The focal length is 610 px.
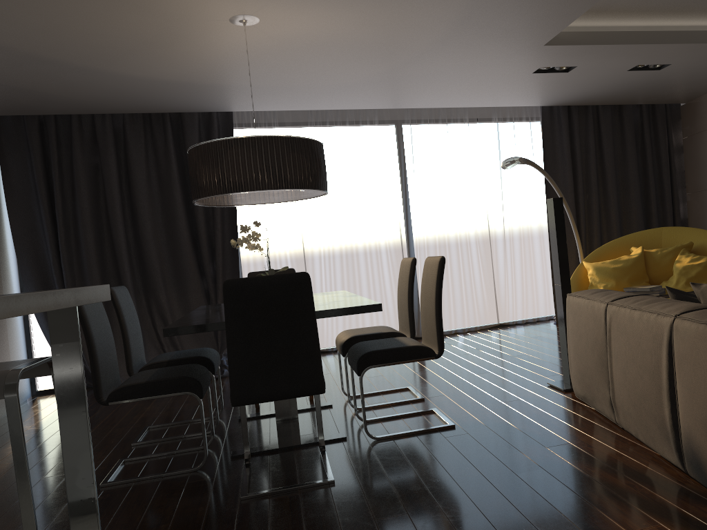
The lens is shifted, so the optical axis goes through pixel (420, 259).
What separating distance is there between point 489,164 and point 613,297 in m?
4.28

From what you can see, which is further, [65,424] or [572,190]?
[572,190]

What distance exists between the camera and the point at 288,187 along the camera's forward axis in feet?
11.1

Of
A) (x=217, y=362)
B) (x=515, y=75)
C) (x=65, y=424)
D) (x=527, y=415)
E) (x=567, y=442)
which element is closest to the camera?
(x=65, y=424)

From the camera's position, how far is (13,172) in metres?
5.49

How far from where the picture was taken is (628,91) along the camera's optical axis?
6.56m

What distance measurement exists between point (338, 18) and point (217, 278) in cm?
315

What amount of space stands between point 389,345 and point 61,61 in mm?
2942

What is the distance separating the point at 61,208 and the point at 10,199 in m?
0.44

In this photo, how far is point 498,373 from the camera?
472 cm

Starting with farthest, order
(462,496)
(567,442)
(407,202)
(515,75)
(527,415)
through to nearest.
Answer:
1. (407,202)
2. (515,75)
3. (527,415)
4. (567,442)
5. (462,496)

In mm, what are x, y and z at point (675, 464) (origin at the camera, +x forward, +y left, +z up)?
(2470, -1037, -837)

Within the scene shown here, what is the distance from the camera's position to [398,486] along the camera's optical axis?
8.62 ft

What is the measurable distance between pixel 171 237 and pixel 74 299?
4827 mm

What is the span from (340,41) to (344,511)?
3084 millimetres

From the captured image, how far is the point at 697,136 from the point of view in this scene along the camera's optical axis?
733cm

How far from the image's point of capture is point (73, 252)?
558 cm

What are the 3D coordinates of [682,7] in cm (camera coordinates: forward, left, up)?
(472, -204, 195)

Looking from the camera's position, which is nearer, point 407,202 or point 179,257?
point 179,257

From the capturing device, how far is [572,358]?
362cm

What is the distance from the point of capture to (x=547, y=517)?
7.24 ft

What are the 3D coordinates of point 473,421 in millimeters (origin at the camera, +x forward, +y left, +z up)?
(3479, -302, -934)
